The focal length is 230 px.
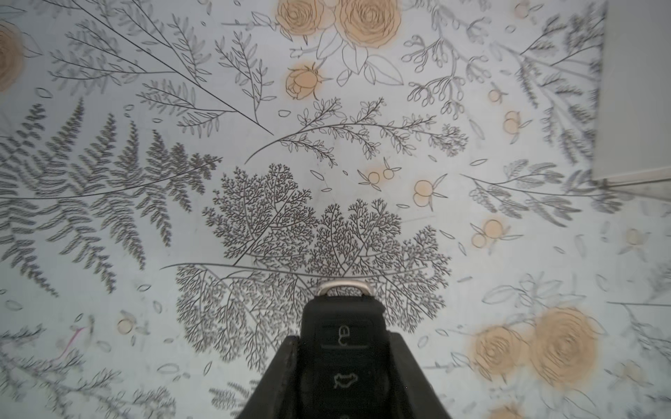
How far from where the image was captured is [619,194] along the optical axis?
0.490 feet

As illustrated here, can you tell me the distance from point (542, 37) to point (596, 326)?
17.5 centimetres

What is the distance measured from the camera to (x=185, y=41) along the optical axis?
0.14 m

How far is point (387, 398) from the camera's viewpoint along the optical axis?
0.08 m

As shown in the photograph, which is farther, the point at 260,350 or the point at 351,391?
the point at 260,350

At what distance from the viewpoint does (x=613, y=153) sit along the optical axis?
14.0 centimetres

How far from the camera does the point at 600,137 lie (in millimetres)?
148

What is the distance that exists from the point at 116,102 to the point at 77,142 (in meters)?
0.03

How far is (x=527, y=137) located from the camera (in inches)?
5.84

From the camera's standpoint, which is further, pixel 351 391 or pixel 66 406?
pixel 66 406

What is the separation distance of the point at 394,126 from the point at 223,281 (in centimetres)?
13.1

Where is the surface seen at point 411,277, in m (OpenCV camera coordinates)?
(0.042, 0.036, 0.139)

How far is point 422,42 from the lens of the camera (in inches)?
5.80

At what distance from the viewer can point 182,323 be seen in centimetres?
13.2

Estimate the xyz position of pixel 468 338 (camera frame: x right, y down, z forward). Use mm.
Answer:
(76, 71, 140)

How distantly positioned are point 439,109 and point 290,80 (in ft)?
0.30

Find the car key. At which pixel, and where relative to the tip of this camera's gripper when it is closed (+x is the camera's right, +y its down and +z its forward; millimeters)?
(342, 348), offset (1, -7, -15)

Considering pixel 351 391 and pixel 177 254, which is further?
pixel 177 254
